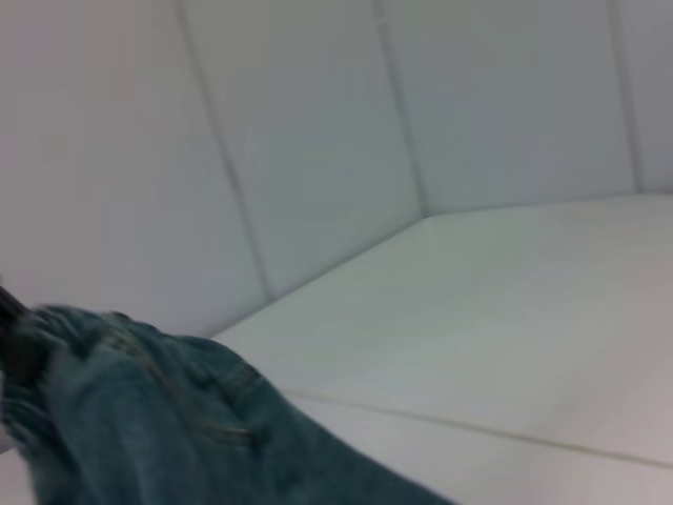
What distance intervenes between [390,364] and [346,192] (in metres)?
0.447

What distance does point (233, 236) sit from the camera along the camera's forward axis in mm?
894

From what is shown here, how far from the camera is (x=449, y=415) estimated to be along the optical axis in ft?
1.645

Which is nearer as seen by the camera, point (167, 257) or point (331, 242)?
point (167, 257)

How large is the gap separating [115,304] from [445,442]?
482mm

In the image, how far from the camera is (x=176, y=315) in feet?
2.759

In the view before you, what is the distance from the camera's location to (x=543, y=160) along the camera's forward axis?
37.42 inches

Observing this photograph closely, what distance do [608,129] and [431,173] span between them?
29.7 cm

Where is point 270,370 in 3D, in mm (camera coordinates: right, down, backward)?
(-80, 128, -708)

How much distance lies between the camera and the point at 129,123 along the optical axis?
2.589ft

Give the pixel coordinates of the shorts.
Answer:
[159, 422]

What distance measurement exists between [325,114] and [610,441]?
0.693 m

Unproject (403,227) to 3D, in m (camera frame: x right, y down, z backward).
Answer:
(0.107, -0.048, -1.117)

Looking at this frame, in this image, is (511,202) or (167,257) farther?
(511,202)

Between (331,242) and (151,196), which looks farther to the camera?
(331,242)

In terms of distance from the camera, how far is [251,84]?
896 millimetres

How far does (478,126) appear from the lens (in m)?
0.994

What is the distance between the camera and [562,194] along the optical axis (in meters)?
0.955
